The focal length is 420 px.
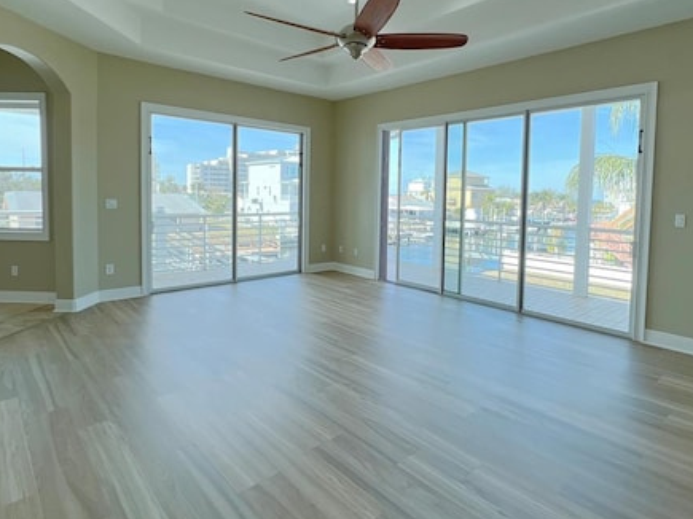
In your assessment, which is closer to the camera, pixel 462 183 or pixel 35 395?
pixel 35 395

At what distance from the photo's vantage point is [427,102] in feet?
18.3

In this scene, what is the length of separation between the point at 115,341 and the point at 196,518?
8.20 ft

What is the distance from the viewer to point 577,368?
10.8ft

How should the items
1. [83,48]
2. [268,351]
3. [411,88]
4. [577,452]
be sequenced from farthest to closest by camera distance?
[411,88] > [83,48] > [268,351] > [577,452]

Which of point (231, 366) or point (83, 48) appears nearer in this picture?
point (231, 366)

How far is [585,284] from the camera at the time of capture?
18.0 ft

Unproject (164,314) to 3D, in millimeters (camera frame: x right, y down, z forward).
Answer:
(-1915, 554, 4770)

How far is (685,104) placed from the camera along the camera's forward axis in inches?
131

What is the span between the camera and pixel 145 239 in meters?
5.47

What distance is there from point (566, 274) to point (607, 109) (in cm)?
217

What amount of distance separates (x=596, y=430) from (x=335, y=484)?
1.54 metres

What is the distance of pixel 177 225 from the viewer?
591cm

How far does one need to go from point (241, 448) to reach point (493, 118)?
437cm

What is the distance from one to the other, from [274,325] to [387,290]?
205 cm

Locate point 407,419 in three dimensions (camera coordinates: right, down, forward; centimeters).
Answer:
(38, 94, 261)

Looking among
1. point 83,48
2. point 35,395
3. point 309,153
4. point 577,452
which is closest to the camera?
point 577,452

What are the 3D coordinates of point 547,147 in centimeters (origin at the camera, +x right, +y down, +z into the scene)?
(241, -135, 472)

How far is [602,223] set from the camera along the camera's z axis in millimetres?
5088

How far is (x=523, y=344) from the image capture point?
12.4 feet

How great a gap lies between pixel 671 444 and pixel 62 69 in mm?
5902

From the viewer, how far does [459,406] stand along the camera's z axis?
274 centimetres

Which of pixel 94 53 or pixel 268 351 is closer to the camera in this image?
pixel 268 351
